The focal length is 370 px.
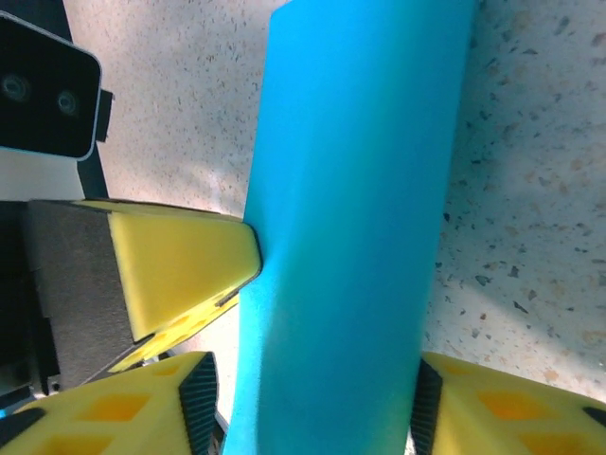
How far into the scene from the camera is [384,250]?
83 millimetres

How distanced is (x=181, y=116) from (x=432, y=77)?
0.224m

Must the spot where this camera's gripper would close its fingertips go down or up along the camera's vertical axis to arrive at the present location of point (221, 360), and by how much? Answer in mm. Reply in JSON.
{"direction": "down", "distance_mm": 81}

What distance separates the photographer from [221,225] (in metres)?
0.104

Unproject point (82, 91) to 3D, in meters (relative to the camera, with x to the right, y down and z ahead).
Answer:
(-0.086, -0.054, 0.143)

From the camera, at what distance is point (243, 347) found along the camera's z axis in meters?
0.109

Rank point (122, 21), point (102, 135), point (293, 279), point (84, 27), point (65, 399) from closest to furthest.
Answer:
point (65, 399) < point (293, 279) < point (102, 135) < point (122, 21) < point (84, 27)

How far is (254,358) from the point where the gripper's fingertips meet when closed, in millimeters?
18

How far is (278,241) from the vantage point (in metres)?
0.097

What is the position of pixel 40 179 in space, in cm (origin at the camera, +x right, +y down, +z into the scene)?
(-9.8, -1.9, 13.6)

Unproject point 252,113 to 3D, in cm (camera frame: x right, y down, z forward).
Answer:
(-2.6, -6.0, 18.8)

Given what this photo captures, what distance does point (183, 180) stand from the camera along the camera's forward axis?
11.63 inches

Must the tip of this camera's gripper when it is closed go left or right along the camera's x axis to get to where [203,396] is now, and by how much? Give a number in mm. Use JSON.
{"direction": "left", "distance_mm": 26}

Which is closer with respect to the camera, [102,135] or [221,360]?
[102,135]

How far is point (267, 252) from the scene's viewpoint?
103 mm

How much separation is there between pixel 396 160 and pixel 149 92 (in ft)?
0.967

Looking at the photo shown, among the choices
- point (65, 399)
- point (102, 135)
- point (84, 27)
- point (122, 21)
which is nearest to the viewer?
point (65, 399)

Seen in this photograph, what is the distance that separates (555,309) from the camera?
9.4cm

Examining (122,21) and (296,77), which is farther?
(122,21)

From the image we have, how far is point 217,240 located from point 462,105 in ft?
0.253

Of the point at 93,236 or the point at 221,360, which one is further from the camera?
the point at 221,360

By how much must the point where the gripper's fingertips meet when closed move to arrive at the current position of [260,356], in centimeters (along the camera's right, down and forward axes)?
(-1.3, -0.1, 0.7)

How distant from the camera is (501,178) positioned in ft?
0.319

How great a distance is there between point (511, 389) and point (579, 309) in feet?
0.123

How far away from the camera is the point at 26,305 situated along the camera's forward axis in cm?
11.8

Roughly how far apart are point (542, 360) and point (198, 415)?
0.300ft

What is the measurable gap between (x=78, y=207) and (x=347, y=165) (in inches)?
2.99
